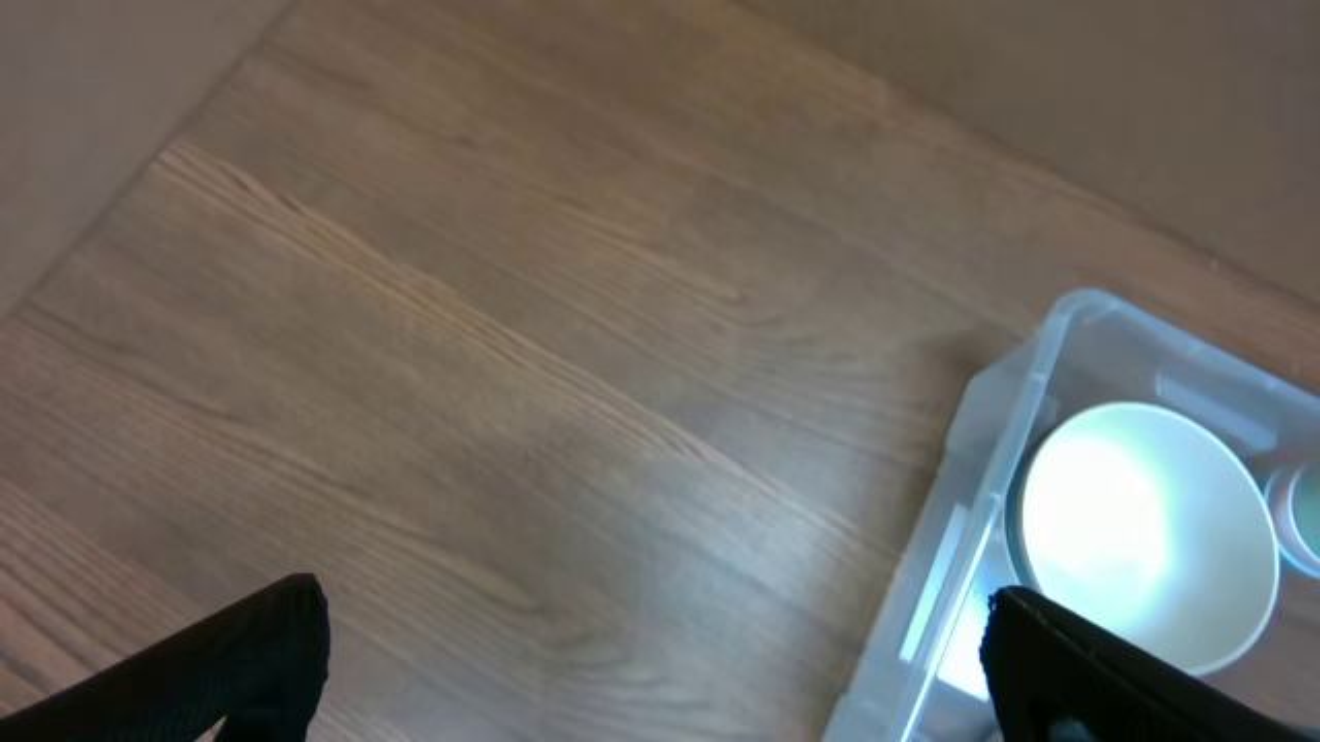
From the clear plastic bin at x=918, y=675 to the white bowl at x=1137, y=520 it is 24.7 centimetres.
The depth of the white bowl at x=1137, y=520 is 48.5 centimetres.
